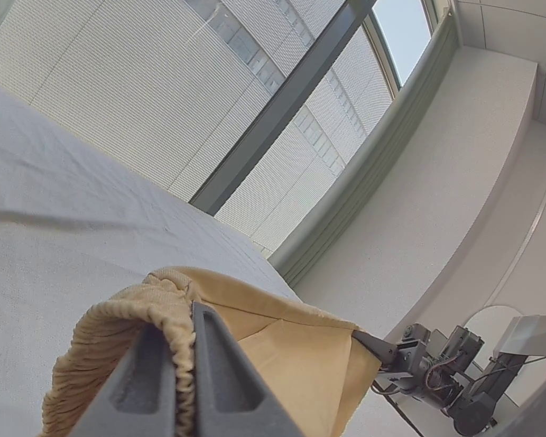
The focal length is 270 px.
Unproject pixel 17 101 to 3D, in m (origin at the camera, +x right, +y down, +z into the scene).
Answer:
(-0.805, -0.359, 0.563)

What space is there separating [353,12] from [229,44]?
86.3 cm

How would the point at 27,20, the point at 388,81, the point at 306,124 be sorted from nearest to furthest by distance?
the point at 27,20
the point at 306,124
the point at 388,81

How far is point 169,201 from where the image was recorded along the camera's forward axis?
107.4 centimetres

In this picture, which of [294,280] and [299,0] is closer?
[299,0]

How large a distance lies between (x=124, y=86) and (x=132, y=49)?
0.535ft

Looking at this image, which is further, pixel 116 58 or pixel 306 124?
pixel 306 124

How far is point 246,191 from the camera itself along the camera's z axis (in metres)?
1.580

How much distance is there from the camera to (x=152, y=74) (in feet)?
3.239

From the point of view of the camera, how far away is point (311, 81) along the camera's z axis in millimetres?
1413

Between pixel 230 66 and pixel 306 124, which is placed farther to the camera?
pixel 306 124

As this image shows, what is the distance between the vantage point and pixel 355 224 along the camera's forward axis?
220.9 cm

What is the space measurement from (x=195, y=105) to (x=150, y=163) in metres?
0.367

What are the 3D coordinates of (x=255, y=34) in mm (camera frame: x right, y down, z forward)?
(-38, -916, 1205)

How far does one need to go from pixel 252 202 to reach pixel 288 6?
1135mm

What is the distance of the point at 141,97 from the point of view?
3.324 ft

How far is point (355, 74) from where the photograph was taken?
1.679 meters

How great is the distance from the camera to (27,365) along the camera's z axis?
7.57 inches

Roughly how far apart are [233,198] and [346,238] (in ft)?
3.489

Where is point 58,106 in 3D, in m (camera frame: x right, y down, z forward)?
(-0.832, -0.432, 0.792)

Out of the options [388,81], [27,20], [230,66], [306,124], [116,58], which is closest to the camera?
[27,20]

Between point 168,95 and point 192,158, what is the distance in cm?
36.7

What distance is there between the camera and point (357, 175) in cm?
194.6
